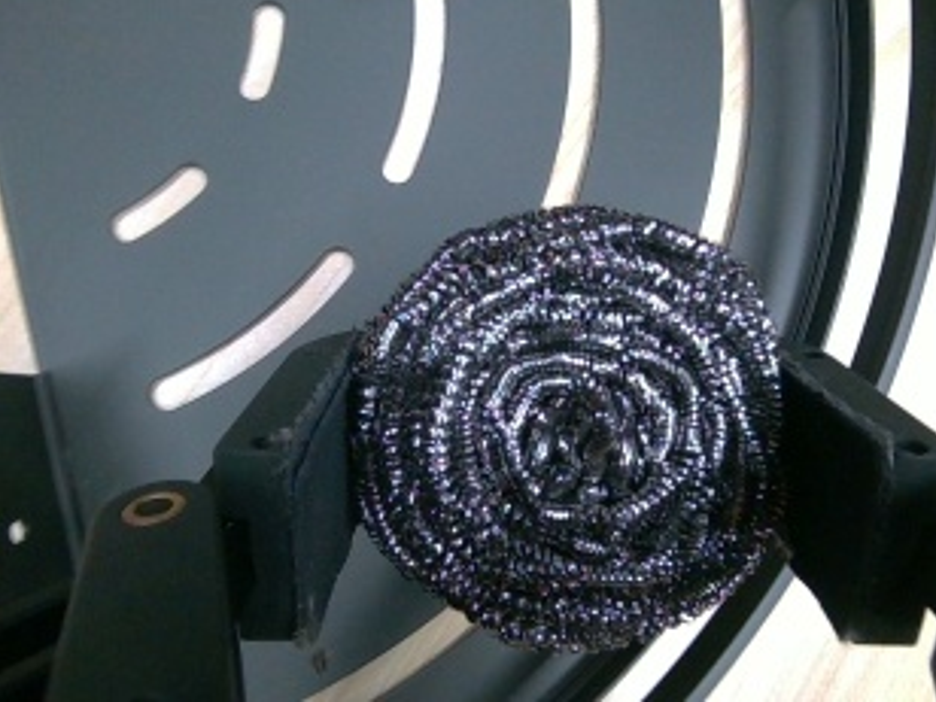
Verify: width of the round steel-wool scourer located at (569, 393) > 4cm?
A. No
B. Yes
B
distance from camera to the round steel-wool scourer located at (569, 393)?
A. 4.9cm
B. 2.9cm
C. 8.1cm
C
